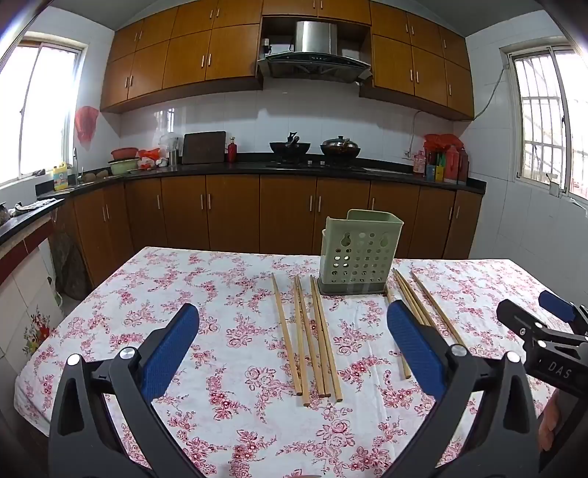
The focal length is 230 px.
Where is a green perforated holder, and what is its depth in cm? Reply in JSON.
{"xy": [358, 254], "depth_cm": 36.3}
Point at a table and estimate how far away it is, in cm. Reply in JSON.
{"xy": [110, 294], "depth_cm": 31.0}
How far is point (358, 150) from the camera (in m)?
1.578
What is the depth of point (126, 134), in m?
1.750
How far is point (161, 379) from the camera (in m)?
0.067
